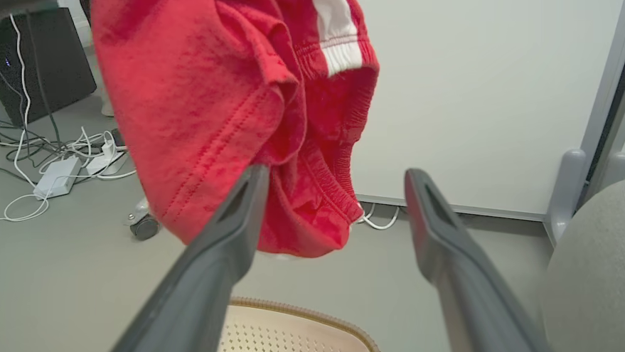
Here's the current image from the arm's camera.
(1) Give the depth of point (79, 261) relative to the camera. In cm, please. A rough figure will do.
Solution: About 86 centimeters
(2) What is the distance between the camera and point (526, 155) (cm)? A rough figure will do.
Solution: About 66 centimeters
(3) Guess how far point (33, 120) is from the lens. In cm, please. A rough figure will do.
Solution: About 167 centimeters
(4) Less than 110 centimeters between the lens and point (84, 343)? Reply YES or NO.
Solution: YES
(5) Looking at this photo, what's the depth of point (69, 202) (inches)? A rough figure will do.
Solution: About 42 inches
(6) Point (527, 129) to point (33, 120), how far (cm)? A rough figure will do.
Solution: About 201 centimeters
